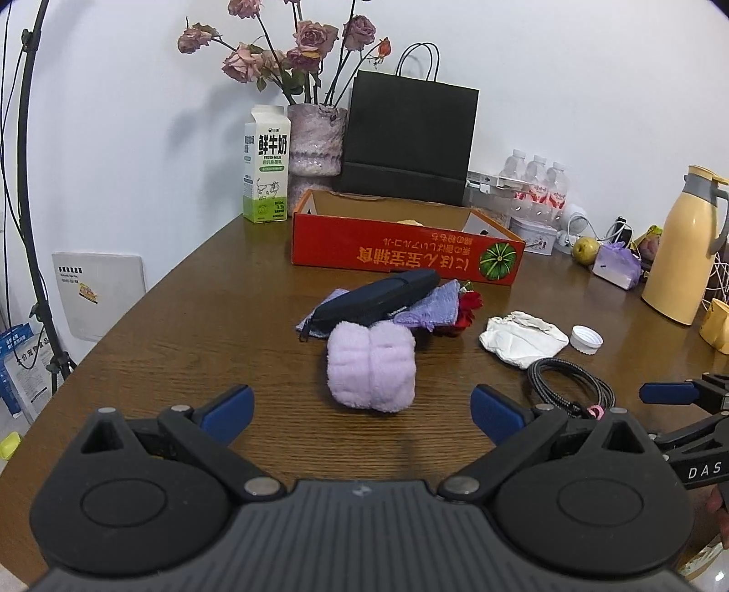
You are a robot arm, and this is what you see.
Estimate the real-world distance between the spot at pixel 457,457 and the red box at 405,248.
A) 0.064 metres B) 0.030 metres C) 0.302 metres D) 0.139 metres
C

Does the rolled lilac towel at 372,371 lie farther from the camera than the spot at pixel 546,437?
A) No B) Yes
B

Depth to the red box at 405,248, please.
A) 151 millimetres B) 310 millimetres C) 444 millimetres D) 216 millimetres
C

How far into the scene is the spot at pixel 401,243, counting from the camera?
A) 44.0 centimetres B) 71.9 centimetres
A

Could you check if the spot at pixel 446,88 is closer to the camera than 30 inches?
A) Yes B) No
A

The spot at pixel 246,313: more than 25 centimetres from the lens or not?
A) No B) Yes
B

